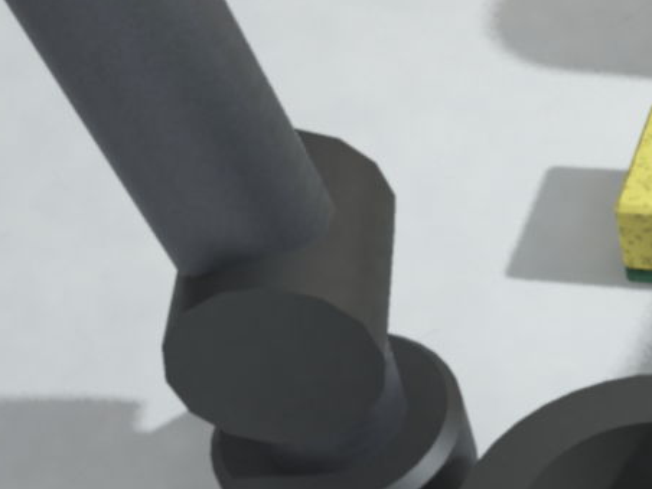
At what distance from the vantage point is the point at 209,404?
47.5cm

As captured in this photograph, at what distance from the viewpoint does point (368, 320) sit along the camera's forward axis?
1.486ft

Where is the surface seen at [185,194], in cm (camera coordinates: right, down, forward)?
(-3.6, -1.3, 43.6)

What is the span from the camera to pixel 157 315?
63.4 cm

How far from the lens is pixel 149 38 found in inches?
16.04

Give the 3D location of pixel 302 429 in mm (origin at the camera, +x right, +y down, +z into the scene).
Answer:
(-7, 53, 479)

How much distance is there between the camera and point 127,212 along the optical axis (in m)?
0.69

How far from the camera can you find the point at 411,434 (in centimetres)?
51.1

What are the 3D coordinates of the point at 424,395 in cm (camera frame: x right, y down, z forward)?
(3.1, 4.7, 52.1)

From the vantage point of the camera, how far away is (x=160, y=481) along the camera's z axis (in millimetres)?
571

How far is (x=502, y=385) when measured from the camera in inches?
22.22

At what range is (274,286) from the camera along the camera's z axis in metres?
0.44
